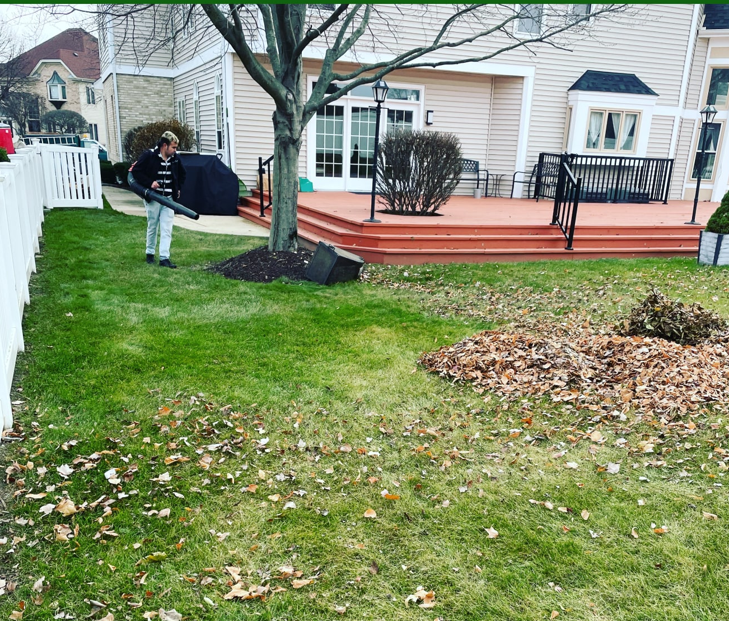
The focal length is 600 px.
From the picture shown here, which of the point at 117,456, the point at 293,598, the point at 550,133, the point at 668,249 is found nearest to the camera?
the point at 293,598

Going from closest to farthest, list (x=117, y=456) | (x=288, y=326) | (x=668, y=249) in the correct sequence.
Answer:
(x=117, y=456), (x=288, y=326), (x=668, y=249)

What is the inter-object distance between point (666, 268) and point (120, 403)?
8520 mm

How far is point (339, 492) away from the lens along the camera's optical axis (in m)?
3.63

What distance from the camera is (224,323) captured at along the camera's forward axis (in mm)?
6499

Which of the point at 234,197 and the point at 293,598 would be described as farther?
the point at 234,197

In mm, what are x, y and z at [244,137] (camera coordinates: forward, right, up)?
(15336, -3067, 4423)

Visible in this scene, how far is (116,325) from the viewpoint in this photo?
6111mm

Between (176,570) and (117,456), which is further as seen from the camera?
(117,456)

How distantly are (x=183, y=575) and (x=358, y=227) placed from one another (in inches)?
308

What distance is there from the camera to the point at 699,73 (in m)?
18.1

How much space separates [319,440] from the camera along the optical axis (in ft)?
13.8

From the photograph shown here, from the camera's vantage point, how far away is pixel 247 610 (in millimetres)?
2684

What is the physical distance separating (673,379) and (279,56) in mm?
7120

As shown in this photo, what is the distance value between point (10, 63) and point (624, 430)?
127 feet

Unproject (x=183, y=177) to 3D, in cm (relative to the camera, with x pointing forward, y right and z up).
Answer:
(880, -266, 195)

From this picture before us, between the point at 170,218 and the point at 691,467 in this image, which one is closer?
the point at 691,467

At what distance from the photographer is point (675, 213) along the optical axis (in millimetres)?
14043

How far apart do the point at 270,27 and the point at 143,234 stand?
447 centimetres

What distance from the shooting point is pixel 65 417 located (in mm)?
4177

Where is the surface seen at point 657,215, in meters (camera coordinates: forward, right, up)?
(13.39, 6.55, 2.12)

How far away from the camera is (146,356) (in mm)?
5386

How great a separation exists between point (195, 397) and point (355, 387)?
132 cm
